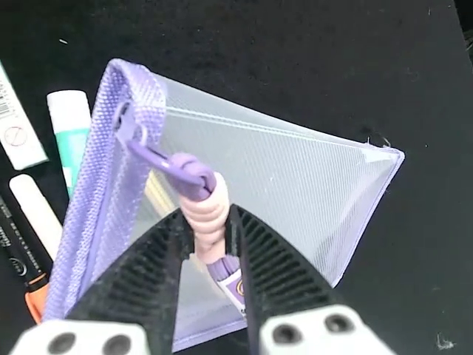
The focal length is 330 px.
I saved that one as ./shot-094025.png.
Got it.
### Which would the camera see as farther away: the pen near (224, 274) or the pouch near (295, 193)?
the pouch

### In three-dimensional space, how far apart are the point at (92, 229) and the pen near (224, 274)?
approximately 0.056 m

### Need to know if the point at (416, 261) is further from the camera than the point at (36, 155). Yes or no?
yes

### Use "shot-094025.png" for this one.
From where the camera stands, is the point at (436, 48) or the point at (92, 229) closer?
the point at (92, 229)

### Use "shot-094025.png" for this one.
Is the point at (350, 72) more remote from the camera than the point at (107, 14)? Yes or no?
yes

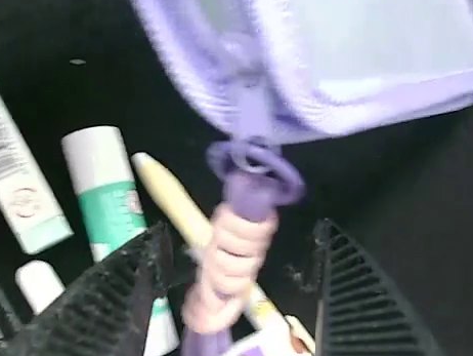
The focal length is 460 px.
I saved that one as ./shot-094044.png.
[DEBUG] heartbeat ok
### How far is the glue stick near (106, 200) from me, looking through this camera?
approximately 0.161 m

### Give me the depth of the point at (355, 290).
approximately 0.102 m

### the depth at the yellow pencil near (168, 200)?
approximately 0.179 m

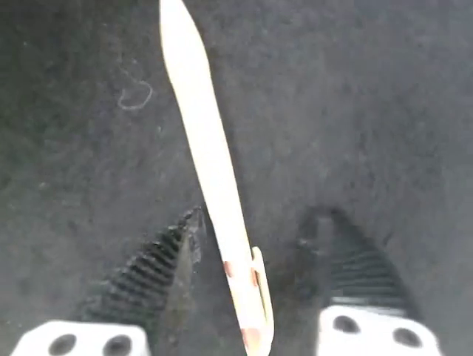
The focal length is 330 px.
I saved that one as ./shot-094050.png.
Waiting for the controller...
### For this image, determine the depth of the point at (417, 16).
approximately 0.107 m

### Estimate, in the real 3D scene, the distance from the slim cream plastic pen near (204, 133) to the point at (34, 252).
approximately 0.075 m

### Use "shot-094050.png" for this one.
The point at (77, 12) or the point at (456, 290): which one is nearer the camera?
the point at (77, 12)

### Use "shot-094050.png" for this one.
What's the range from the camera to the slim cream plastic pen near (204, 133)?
approximately 0.113 m

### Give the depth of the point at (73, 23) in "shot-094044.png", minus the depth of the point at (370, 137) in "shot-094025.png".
-0.105 m

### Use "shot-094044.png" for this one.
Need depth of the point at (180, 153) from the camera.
approximately 0.186 m

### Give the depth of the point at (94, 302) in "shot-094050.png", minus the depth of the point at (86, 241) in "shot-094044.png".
-0.081 m

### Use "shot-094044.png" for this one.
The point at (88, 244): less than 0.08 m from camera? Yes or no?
no

